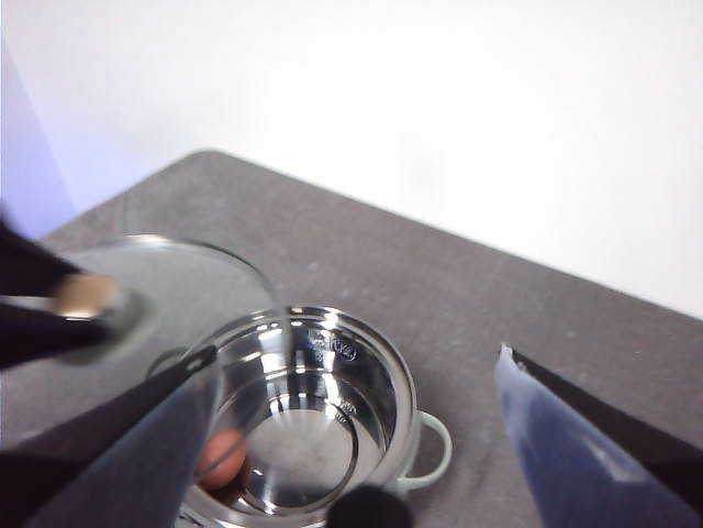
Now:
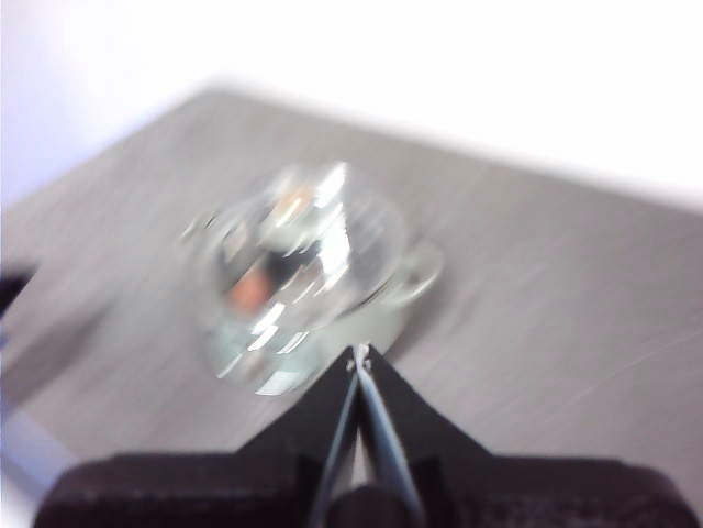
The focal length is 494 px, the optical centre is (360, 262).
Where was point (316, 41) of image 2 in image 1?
[312, 128]
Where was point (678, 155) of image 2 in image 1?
out of view
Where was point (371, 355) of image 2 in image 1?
on the gripper
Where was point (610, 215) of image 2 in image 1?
[634, 348]
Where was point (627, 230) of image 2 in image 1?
[655, 369]
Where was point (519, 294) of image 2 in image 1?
hidden
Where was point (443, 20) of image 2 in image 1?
[450, 122]
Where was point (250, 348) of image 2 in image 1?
out of view
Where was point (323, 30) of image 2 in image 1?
[320, 119]
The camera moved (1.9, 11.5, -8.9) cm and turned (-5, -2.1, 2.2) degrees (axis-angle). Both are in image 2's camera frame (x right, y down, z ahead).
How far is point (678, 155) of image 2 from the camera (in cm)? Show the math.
Match in image 1: out of view, so can't triangulate
Estimated depth ≈ 77.4 cm
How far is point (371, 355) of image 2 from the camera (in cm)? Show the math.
Match in image 1: it moves with the camera, so can't triangulate
Estimated depth ≈ 12.3 cm
